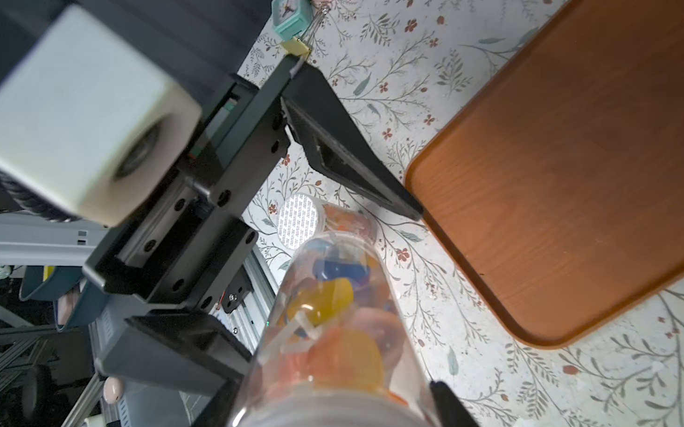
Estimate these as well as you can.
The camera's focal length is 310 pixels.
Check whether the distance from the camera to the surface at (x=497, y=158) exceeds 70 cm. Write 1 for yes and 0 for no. 0
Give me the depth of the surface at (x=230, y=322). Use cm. approx. 52.8 cm
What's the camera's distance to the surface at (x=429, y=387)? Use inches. approx. 3.5 in
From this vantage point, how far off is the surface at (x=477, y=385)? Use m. approx. 0.303 m
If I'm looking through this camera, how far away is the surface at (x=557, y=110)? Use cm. approx. 29.8 cm
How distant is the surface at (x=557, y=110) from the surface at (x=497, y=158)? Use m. approx. 0.062 m
